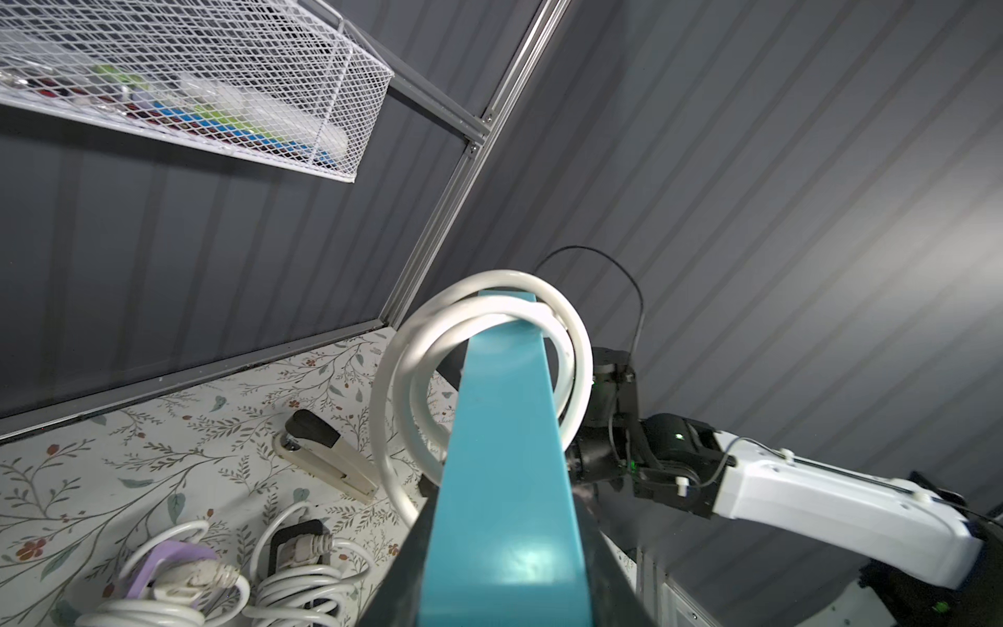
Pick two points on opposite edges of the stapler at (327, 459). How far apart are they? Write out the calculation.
Actual size ~ 6.1 cm
Opposite edges: (317, 478), (341, 437)
Apparent size = sqrt((341 - 317)**2 + (478 - 437)**2) = 48 px
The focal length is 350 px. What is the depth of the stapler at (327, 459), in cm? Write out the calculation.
Depth = focal length * actual size / apparent size = 350 * 6.1 / 48 = 44.5 cm
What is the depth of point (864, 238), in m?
0.519
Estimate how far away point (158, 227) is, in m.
0.362
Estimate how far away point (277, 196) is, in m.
0.447
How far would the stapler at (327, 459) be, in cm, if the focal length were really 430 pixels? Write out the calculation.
Depth = focal length * actual size / apparent size = 430 * 6.1 / 48 = 54.6 cm
